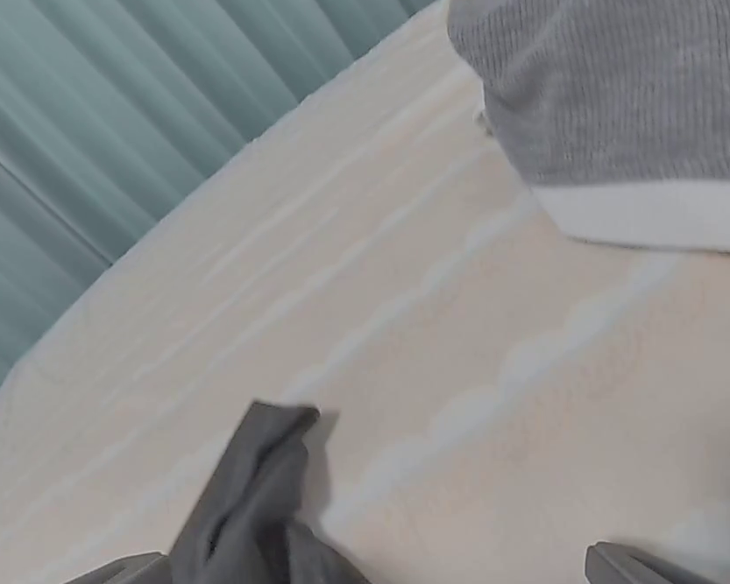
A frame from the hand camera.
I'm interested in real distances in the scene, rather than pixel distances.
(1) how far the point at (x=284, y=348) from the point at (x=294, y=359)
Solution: approx. 1.6 centimeters
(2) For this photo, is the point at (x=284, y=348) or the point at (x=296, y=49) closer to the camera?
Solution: the point at (x=284, y=348)
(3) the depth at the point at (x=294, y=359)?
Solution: approx. 23.0 centimeters
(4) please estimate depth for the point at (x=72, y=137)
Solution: approx. 119.1 centimeters
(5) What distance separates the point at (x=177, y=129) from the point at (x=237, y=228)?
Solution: approx. 94.7 centimeters
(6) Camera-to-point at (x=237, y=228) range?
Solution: approx. 50.2 centimeters
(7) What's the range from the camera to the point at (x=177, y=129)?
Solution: approx. 125.2 centimeters
